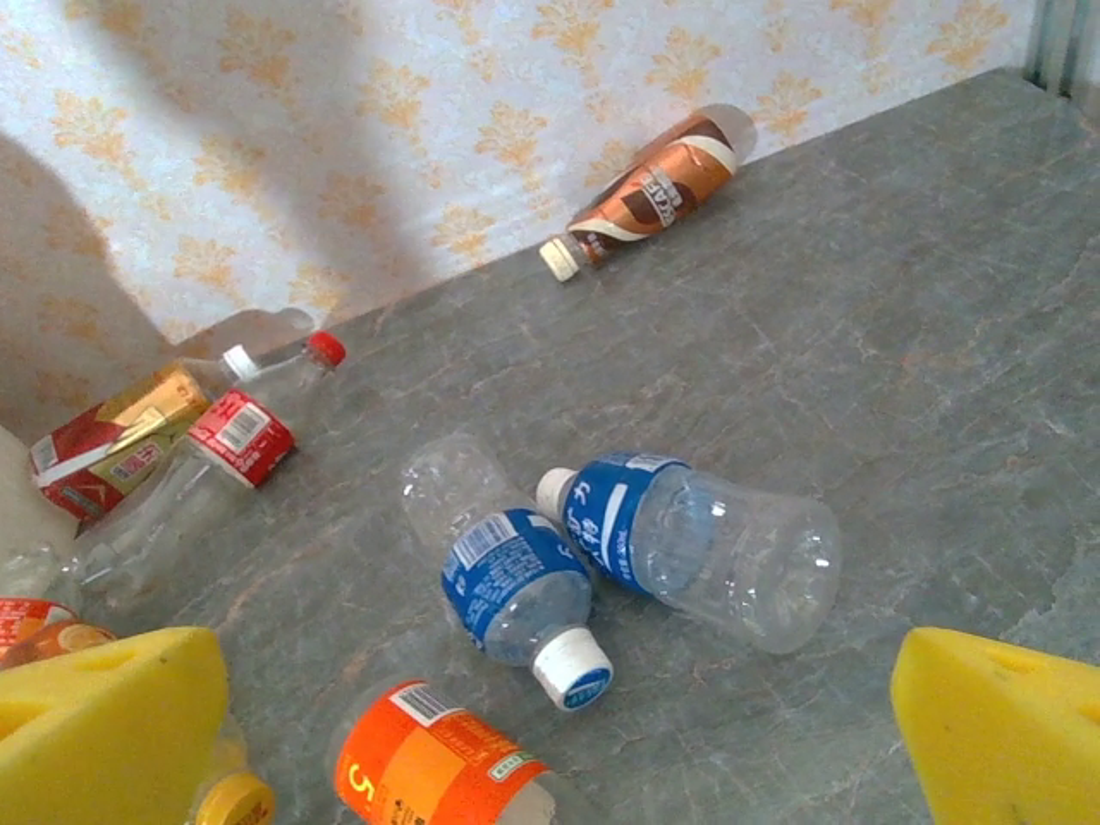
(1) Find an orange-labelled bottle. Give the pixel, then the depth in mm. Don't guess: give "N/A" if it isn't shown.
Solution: (439, 757), 267 millimeters
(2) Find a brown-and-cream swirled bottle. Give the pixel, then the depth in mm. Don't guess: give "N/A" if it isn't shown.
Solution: (653, 189), 507 millimeters
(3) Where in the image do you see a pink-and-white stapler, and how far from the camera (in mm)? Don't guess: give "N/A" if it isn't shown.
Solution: N/A
